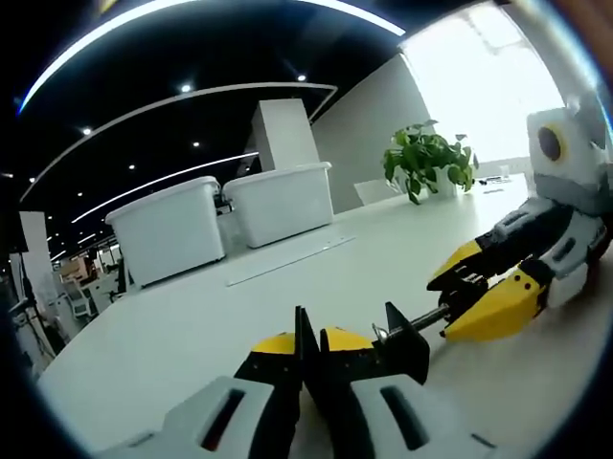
How far off is the potted green plant at column 426, row 158 from whoever took this picture?
It's 24.2 inches away.
quick q: the white desktop at column 172, row 335 under 3.6 inches from the cam?
No
Compared with the small black clamp fixture at column 402, row 342, is the spot at pixel column 312, row 208 closer to the camera?
No
Which is nearer in depth, the spot at pixel column 215, row 313 or the spot at pixel column 257, row 335?
That would be the spot at pixel column 257, row 335.
What's the depth of the spot at pixel column 374, row 98 in this frame?
It's roughly 97.7 inches from the lens.
How far apart, point to point, are the potted green plant at column 426, row 158 and the white desktop at column 172, row 335?
roughly 32.7 inches
Please identify which of the spot at pixel column 261, row 127 and the spot at pixel column 154, row 325 is nearest the camera.
I'd say the spot at pixel column 154, row 325.
Given 10 inches, is the spot at pixel column 437, row 206 nearer the camera than that?
No
